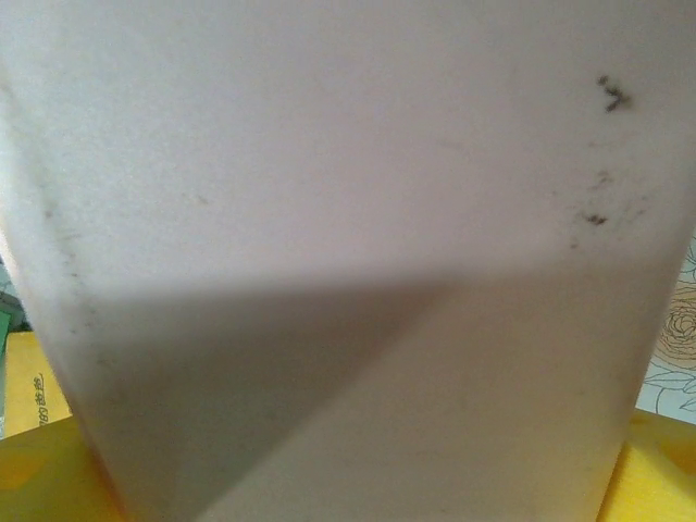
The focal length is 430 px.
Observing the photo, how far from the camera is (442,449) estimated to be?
63 mm

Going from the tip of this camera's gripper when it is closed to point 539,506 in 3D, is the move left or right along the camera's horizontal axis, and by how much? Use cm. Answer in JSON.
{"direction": "right", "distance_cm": 2.8}

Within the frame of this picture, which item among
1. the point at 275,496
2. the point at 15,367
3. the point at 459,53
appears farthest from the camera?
the point at 15,367

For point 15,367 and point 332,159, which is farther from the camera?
point 15,367

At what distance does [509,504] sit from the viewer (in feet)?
0.216

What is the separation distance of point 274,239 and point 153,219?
0.015 metres

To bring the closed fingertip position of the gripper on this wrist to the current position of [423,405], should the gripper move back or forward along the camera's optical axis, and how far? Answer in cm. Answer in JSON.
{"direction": "back", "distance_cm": 3.3}

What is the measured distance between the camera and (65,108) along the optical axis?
46 mm

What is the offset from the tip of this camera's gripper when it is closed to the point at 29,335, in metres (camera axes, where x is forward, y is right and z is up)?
(0.224, -0.244, -0.021)

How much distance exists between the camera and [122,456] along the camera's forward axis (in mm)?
61

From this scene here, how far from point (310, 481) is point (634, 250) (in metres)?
0.056

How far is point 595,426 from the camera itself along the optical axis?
0.199 ft

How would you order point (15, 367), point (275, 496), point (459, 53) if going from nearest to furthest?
1. point (459, 53)
2. point (275, 496)
3. point (15, 367)

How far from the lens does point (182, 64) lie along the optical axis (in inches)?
1.76

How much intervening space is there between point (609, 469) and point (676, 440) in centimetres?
1.4

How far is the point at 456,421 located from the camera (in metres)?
0.061

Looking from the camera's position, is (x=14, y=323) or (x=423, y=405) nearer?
(x=423, y=405)

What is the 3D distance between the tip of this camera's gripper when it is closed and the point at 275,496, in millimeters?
30

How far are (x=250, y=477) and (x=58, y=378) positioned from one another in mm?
32

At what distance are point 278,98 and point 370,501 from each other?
60mm

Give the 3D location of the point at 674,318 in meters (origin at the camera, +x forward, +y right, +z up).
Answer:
(0.186, 0.144, -0.025)

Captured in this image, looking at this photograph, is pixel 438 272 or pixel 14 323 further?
pixel 14 323

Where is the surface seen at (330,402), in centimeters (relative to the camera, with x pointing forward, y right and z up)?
(6.0, -0.3, -2.0)

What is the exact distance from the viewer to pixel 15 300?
35.0cm

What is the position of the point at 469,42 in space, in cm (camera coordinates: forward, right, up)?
(4.4, 1.2, 2.3)

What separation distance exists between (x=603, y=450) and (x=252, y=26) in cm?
7.2

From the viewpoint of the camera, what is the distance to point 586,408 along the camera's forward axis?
0.060 meters
